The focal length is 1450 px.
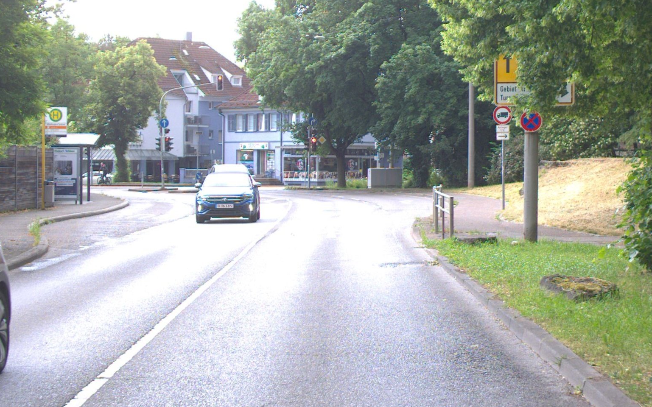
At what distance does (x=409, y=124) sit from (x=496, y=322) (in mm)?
65339

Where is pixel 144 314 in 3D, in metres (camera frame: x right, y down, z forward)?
(-1.91, 1.17, 15.36)

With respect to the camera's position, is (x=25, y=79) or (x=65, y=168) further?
(x=65, y=168)

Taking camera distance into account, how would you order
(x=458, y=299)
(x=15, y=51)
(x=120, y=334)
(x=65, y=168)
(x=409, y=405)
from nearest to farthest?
(x=409, y=405) < (x=120, y=334) < (x=458, y=299) < (x=15, y=51) < (x=65, y=168)

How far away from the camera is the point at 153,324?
14.5m

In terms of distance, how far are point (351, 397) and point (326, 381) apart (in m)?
0.67

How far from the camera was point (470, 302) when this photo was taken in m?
16.5

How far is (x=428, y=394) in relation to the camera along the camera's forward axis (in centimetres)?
992

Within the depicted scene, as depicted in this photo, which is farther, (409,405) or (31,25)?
(31,25)

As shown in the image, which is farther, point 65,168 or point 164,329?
point 65,168

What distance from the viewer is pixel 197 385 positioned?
33.6ft

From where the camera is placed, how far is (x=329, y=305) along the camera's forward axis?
642 inches

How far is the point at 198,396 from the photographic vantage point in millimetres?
9786

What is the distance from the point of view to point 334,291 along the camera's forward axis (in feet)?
59.8

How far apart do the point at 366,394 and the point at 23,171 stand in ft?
119

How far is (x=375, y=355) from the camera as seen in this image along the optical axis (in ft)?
39.3

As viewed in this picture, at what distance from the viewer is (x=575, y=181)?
49.0 metres

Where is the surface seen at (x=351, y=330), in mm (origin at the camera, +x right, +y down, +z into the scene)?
(244, 1199, 13808)

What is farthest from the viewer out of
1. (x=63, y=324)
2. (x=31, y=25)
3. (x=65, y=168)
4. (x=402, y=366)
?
(x=65, y=168)

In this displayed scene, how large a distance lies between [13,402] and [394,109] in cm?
6813

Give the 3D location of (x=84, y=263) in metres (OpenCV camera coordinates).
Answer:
(-4.08, 1.01, 24.67)

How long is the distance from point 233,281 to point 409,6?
6050 cm

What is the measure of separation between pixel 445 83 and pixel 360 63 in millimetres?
5084
